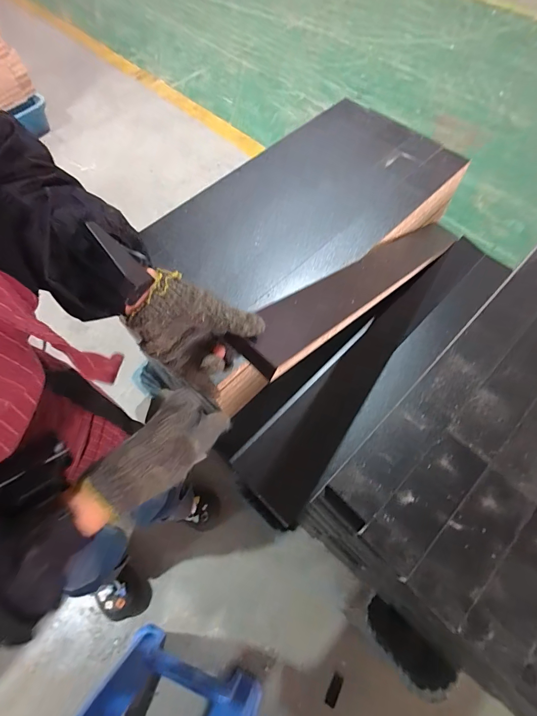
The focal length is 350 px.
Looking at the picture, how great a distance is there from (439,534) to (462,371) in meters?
0.251

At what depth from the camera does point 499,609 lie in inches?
17.11

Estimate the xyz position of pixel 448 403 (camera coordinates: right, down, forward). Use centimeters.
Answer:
(28.1, 7.1, 55.3)

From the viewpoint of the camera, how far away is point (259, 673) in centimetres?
86.6

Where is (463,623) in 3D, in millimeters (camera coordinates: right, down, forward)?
(235, 320, 427)

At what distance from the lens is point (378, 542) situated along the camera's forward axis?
0.471 m

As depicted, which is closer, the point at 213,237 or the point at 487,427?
the point at 487,427

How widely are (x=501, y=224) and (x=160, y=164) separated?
1.695 meters

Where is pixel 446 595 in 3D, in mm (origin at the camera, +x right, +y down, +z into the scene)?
(222, 296, 441)

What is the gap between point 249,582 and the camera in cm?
95.8

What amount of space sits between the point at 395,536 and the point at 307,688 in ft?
2.258

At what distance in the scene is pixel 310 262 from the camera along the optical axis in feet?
2.257

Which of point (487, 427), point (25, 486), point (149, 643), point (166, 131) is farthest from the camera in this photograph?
point (166, 131)

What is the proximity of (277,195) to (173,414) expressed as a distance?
601 millimetres

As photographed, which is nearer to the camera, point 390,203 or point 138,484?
point 138,484

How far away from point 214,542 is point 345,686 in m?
0.495

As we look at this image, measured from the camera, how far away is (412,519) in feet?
1.572

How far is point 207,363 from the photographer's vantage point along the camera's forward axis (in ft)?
1.238

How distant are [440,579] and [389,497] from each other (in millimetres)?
109

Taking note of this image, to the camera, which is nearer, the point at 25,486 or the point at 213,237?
the point at 25,486

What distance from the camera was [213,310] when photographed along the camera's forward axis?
364mm

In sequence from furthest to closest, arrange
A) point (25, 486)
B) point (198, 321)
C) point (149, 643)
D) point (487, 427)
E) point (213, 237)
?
point (149, 643) > point (213, 237) > point (487, 427) > point (198, 321) > point (25, 486)

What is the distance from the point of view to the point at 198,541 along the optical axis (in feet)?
3.326
